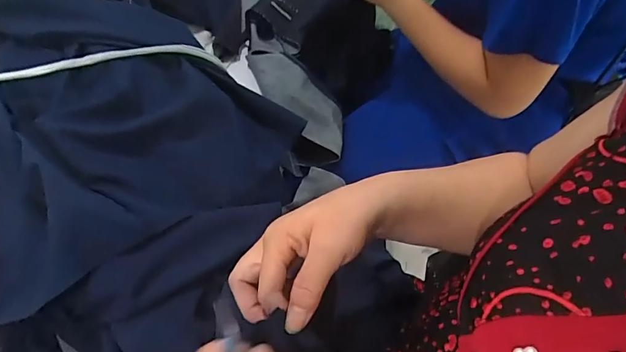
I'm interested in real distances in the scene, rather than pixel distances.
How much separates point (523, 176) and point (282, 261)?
23.8 centimetres

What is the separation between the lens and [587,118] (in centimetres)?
34.3

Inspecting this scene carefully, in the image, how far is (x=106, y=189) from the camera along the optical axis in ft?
1.456

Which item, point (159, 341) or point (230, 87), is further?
point (230, 87)

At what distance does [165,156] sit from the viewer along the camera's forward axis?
0.489 m

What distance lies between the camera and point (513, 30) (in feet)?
1.596

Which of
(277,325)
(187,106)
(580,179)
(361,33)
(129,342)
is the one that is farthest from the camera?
(361,33)

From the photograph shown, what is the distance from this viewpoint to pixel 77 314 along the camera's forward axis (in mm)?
386

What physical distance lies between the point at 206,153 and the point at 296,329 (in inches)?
11.76

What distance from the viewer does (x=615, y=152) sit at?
0.745 feet

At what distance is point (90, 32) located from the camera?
51.4 centimetres

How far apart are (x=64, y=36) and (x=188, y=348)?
0.414 meters

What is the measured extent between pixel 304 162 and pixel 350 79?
9.97 inches

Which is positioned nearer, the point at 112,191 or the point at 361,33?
the point at 112,191

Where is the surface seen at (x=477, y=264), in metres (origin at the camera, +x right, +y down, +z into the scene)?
(0.097, 0.053, 0.252)

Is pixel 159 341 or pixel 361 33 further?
pixel 361 33

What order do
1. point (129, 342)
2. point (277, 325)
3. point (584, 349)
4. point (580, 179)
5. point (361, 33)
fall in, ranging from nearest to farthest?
point (584, 349) < point (580, 179) < point (277, 325) < point (129, 342) < point (361, 33)

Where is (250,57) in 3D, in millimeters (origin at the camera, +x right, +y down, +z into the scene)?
(-115, -219, 766)

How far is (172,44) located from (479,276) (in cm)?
45.3

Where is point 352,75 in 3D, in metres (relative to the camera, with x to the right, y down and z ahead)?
(0.079, -0.204, 0.849)

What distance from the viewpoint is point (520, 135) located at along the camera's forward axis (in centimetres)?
65.6

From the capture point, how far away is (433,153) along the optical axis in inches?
26.80

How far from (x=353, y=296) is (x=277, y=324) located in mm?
153
